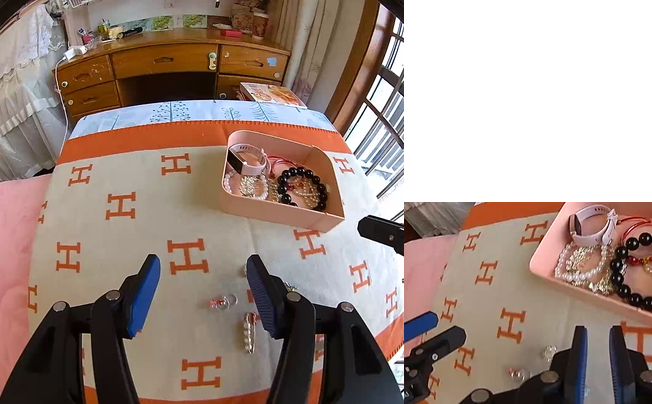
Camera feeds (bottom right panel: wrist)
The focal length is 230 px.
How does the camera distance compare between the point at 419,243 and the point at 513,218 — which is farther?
the point at 419,243

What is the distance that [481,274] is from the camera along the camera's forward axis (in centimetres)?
40.1

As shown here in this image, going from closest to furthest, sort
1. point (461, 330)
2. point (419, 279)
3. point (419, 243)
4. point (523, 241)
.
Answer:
point (461, 330)
point (523, 241)
point (419, 279)
point (419, 243)

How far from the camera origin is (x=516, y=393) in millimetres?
80

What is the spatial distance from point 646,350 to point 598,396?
69 mm

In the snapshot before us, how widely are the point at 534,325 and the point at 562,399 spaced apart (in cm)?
21.1

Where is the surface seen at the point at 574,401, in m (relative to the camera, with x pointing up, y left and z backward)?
(-0.036, -0.015, -0.076)

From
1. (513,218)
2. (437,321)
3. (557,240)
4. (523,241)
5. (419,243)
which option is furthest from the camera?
(419,243)

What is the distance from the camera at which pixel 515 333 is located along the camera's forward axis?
30.5 centimetres

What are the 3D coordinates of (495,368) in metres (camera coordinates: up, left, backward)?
(-0.090, 0.049, -0.307)

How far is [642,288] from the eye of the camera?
8.52 inches

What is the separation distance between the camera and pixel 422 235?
2.27 m

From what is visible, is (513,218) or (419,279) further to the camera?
(419,279)

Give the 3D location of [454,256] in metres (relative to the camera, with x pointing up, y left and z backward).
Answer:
(0.097, 0.171, -0.490)

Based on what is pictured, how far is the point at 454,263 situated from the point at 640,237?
1.273ft

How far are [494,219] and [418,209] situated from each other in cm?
170.4

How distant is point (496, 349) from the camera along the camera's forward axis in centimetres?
31.7

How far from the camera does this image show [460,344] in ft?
0.65

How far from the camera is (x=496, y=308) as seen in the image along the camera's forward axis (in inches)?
13.58

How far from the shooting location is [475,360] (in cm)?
33.7

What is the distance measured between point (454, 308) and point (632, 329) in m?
0.32

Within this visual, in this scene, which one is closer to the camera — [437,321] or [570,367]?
[570,367]

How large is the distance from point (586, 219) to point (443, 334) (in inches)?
9.34
